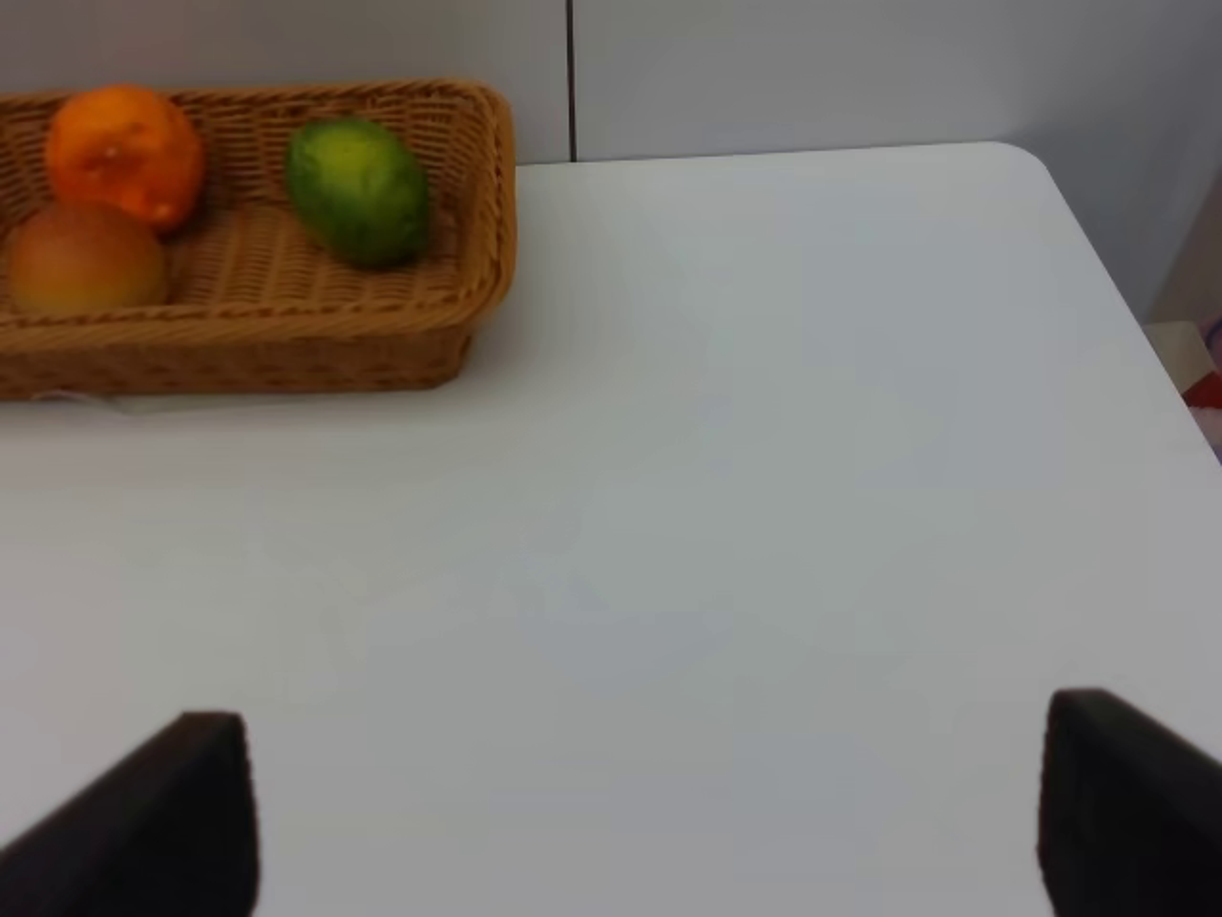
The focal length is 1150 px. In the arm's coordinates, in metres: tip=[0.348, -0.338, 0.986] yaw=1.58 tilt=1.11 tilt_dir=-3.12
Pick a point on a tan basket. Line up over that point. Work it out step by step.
Tan basket: pixel (264, 314)
Where the gripper would land: below the image
Gap right in the image ≈ -0.150 m
Gap up in the image ≈ 0.309 m
Image right, in the arm's axes = (cos(yaw), sin(yaw)) = (cos(1.58), sin(1.58)) = (-0.009, 1.000)
Image up, in the arm's axes = (-sin(yaw), cos(yaw)) = (-1.000, -0.009)
Move = gap right × image right + gap up × image up = -0.150 × (-0.009, 1.000) + 0.309 × (-1.000, -0.009) = (-0.308, -0.153) m
Goal = tip + move = (0.348, -0.338) + (-0.308, -0.153) = (0.040, -0.491) m
Length of the move = √((-0.308)² + (-0.153)²) = 0.344 m
Lined up before the move (within 0.02 m)? 0.344 ≥ 0.02, so no
